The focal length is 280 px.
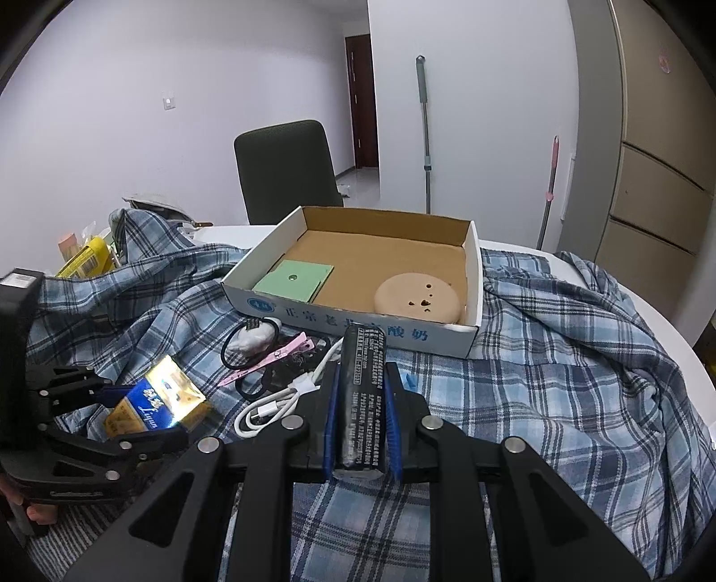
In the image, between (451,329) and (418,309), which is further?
(418,309)

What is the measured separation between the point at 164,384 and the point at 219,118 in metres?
2.168

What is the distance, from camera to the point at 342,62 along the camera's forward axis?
108.56 inches

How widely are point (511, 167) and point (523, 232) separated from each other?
33.4cm

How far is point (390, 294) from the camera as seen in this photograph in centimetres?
25.5

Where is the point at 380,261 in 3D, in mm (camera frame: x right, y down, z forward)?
(28, -45, 324)

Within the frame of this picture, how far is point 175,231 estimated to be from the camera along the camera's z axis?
304 millimetres

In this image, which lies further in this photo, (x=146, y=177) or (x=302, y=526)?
(x=146, y=177)

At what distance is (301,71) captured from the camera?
215.8 centimetres

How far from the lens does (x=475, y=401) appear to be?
180 millimetres

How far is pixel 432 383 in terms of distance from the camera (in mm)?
198

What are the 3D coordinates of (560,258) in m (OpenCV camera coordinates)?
(0.313, -0.062, 0.334)

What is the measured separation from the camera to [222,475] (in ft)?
0.186

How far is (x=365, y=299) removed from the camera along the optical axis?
0.905 ft

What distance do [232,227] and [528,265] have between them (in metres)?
0.515

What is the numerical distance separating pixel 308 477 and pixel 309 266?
274 mm

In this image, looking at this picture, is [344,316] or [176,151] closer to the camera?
[344,316]
